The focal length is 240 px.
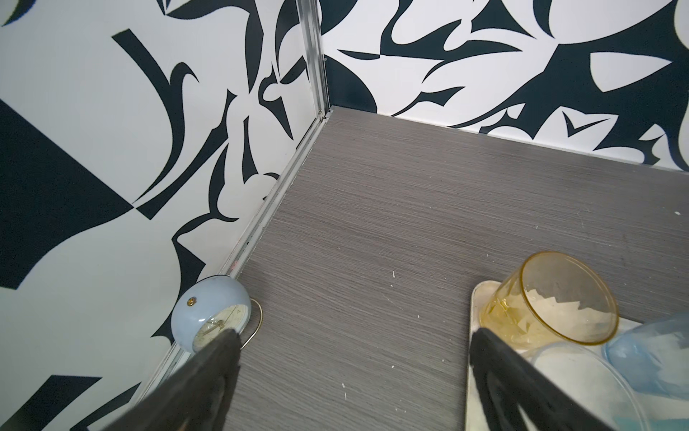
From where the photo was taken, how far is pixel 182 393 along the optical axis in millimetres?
60

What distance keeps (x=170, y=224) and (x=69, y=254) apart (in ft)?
0.344

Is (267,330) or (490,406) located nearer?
(490,406)

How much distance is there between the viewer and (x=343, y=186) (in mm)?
488

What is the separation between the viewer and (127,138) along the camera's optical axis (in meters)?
0.260

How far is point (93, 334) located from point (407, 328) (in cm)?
38.5

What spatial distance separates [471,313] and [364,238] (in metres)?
0.191

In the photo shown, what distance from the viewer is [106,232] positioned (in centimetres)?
26.6

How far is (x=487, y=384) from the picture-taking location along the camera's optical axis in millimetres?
87

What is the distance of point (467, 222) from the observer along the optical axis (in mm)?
432

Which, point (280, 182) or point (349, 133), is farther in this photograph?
point (349, 133)

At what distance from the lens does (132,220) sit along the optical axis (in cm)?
28.9

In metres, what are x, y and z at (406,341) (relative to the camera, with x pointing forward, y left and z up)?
(0.334, -0.080, -0.171)

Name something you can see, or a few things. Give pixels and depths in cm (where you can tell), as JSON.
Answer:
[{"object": "amber glass", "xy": [548, 299]}, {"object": "small blue clock", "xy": [213, 317], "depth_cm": 28.4}]

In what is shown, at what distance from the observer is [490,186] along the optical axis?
47.5cm

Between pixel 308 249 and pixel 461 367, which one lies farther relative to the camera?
pixel 308 249

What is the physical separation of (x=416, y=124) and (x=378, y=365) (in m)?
0.488

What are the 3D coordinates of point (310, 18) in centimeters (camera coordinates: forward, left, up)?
(50.0, 8.0, 36.9)
